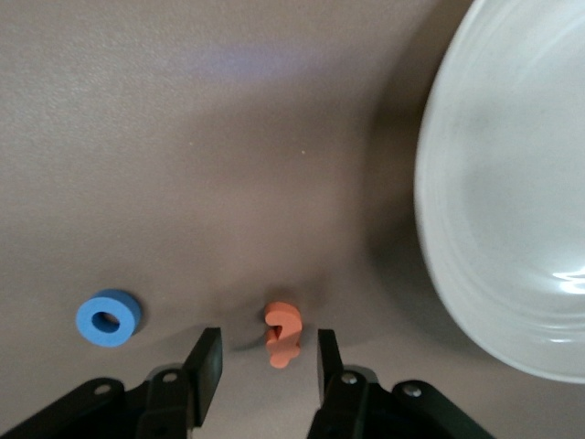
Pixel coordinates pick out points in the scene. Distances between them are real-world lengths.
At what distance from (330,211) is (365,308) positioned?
0.051m

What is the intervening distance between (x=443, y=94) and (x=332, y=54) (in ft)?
0.142

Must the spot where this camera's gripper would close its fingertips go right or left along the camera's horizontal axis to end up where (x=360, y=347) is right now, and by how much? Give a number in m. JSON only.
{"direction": "right", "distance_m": 0.043}

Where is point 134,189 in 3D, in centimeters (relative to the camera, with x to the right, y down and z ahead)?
(-6.5, -1.3, 14.3)

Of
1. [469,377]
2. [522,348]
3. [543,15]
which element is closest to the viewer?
[543,15]

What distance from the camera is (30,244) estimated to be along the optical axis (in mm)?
147

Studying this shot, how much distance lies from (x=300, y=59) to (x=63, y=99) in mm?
90

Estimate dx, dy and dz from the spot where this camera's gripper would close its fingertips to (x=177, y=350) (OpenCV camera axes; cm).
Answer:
(-4.5, 0.2, 0.4)

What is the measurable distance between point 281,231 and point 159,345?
8.1cm

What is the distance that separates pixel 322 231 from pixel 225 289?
51mm

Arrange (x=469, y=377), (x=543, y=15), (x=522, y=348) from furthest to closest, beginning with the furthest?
(x=469, y=377)
(x=522, y=348)
(x=543, y=15)

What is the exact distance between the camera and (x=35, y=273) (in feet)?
0.496

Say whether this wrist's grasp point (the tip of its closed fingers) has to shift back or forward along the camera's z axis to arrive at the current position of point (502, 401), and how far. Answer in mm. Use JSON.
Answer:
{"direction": "forward", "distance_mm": 28}

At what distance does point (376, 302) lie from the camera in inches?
6.56

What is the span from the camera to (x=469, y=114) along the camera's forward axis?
0.138 meters

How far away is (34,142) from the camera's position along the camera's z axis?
5.32 inches

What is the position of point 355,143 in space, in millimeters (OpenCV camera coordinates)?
(24, -31, 143)

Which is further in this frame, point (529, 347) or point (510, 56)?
point (529, 347)

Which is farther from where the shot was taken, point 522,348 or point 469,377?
point 469,377

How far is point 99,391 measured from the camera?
106 mm

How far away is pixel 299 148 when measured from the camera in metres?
0.143

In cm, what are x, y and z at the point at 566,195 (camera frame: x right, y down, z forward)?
(11.9, -1.1, 15.3)

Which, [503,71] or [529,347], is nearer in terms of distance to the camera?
[503,71]

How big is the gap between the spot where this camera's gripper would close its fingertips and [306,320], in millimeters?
21

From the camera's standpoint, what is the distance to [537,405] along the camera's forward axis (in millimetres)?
195

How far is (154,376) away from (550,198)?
174mm

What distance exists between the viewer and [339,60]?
13.3 centimetres
